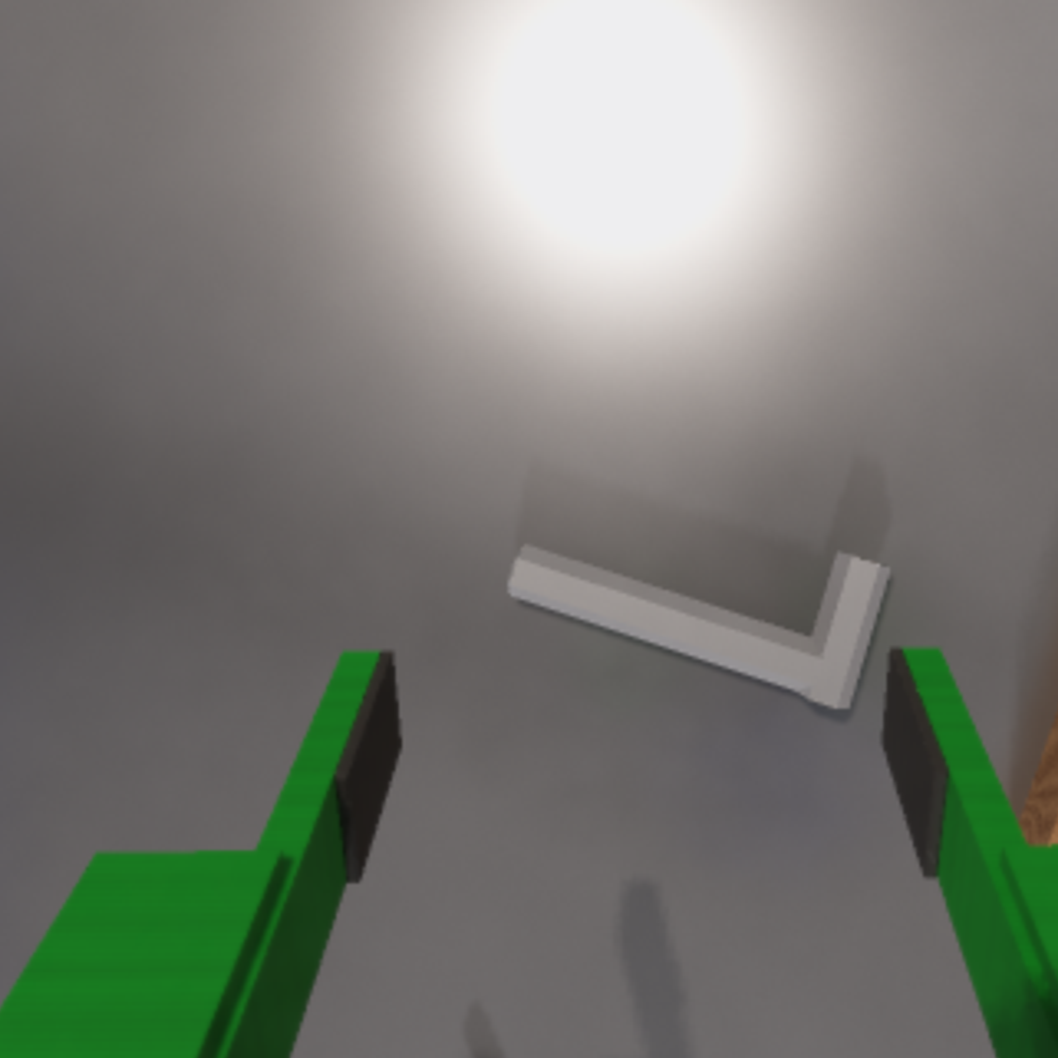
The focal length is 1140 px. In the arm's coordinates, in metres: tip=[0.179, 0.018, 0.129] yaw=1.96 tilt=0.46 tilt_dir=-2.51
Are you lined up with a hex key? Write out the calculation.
Hex key: pixel (716, 627)
Where the gripper would land: (701, 612)
Error right in the picture ≈ 0.003 m
Error up in the picture ≈ -0.002 m
Picture right, in the arm's axes = (cos(yaw), sin(yaw)) = (cos(1.96), sin(1.96)) = (-0.379, 0.925)
Picture up, in the arm's axes = (-sin(yaw), cos(yaw)) = (-0.925, -0.379)
Move = error right × picture right + error up × picture up = 0.003 × (-0.379, 0.925) + (-0.002) × (-0.925, -0.379) = (0.001, 0.004) m
New position = tip + move = (0.179, 0.018) + (0.001, 0.004) = (0.180, 0.022) m
Length of the move = √(0.001² + 0.004²) = 0.004 m
Lined up (within 0.02 m)? 0.004 < 0.02, so yes
